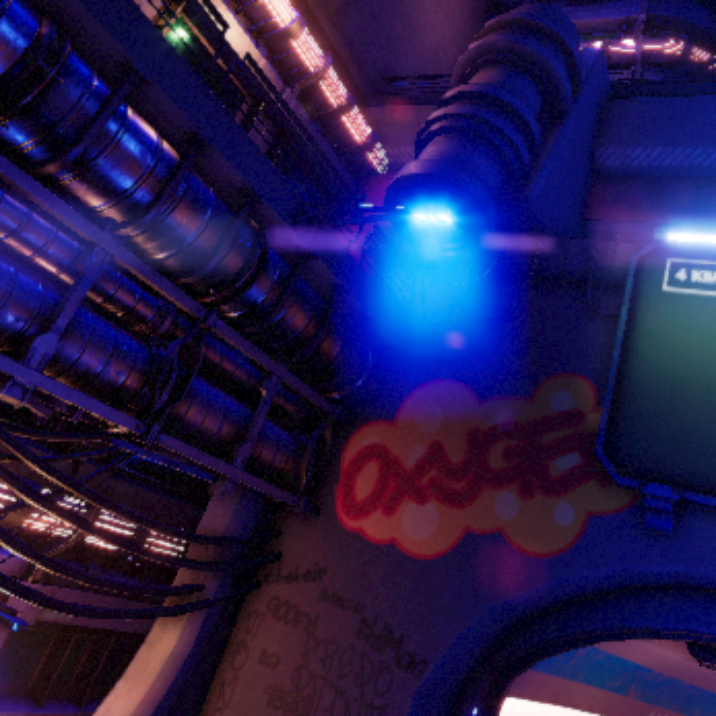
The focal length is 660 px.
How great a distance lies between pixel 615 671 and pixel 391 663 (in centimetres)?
1349

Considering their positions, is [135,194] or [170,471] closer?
[135,194]

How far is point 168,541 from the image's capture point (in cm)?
1793

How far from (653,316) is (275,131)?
480 inches

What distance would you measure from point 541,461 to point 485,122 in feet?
25.2

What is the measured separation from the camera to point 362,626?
49.7ft

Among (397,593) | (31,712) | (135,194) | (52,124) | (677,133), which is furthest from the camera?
(677,133)

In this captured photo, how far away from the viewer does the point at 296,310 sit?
1383cm

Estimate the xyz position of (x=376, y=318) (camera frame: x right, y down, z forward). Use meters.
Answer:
(0.49, -1.02, 15.88)

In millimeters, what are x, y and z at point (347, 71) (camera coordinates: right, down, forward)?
(-402, -10910, 23770)

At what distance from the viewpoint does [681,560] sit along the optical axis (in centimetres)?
1269

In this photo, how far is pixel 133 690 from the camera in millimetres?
14759

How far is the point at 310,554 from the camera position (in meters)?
16.4

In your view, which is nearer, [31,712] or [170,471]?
[31,712]

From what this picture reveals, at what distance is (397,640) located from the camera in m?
14.7

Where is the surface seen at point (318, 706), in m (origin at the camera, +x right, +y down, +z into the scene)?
(-0.66, 6.82, 14.94)

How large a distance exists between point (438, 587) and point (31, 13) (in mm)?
12583

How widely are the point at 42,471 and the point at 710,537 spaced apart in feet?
38.5

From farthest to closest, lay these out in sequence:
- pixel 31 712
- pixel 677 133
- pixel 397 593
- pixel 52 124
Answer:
1. pixel 677 133
2. pixel 31 712
3. pixel 397 593
4. pixel 52 124

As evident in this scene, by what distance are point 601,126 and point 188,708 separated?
60.3ft

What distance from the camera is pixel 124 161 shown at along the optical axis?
991 centimetres

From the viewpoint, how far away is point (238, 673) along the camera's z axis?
16040 millimetres

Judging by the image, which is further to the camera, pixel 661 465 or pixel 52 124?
pixel 661 465
